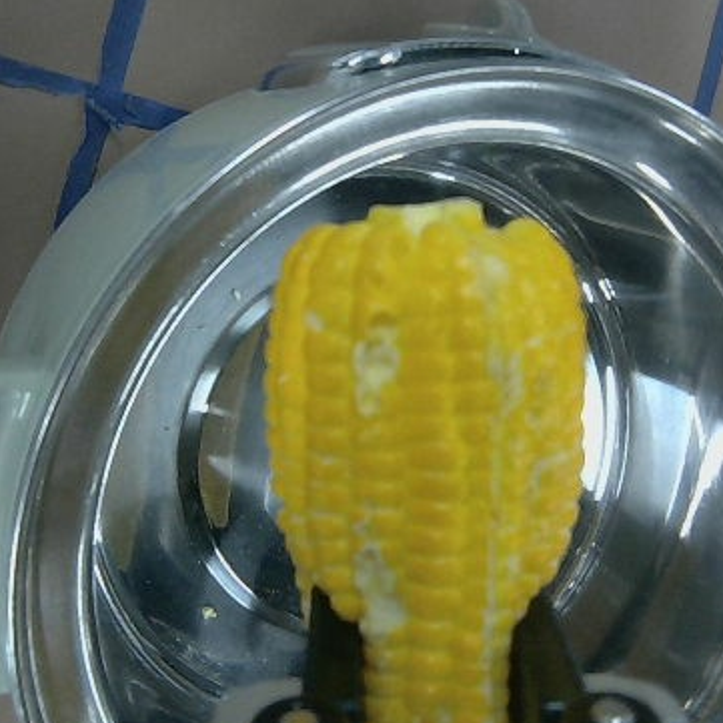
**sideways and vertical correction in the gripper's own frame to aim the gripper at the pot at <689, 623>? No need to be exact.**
To line the gripper up with the pot at <689, 623> in its own frame, it should move 10 cm right and 6 cm down.

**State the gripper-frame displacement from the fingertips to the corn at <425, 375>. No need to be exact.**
It needs 0 cm left, 5 cm up and 2 cm back.

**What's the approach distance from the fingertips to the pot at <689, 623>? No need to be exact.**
14 cm in the pointing direction.

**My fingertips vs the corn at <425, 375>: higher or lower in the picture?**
In the picture, the fingertips appear lower than the corn at <425, 375>.

